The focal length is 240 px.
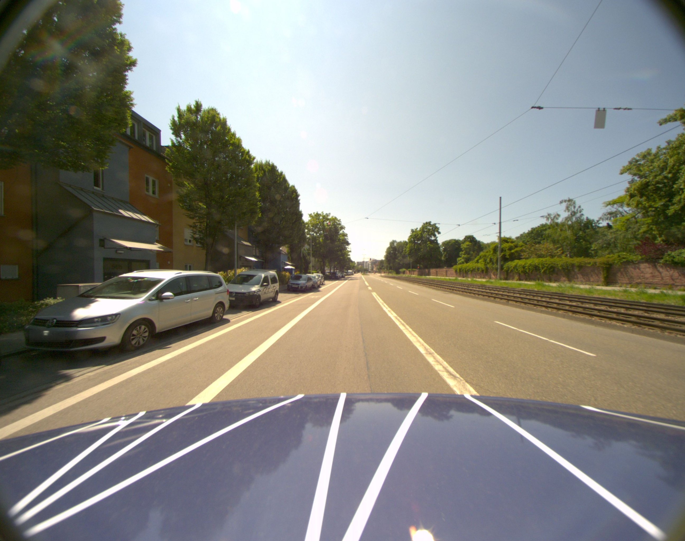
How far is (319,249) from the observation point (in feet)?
169

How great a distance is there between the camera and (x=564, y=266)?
24140mm

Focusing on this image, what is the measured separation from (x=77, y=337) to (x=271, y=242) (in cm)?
2322

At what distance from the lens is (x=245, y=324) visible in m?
8.42

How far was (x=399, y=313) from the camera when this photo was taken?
28.8ft

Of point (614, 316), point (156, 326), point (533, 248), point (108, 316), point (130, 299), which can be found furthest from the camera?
point (533, 248)

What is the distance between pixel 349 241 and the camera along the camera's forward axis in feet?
221

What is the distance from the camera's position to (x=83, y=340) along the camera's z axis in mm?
4391

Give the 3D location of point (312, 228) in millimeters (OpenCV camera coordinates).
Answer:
(-6109, -8589, 46491)

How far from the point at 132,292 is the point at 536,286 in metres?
23.9

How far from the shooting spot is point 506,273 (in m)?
32.8

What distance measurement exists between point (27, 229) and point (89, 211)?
103 inches

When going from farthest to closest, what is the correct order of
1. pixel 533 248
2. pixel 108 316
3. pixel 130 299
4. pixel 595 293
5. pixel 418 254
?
pixel 418 254 → pixel 533 248 → pixel 595 293 → pixel 130 299 → pixel 108 316

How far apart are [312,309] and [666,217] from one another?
25.7m

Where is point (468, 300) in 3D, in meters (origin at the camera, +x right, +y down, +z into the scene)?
(6.76, 1.46, 13.07)

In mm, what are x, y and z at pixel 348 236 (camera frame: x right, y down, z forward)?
(1441, -10594, 68485)

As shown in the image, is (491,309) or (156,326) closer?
(156,326)

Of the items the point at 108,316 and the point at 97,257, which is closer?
the point at 108,316

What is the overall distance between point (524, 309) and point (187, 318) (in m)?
12.3

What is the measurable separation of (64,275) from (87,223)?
7.48 ft

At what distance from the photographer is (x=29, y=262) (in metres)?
9.49

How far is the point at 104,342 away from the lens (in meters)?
4.59

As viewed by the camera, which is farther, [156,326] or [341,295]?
[341,295]
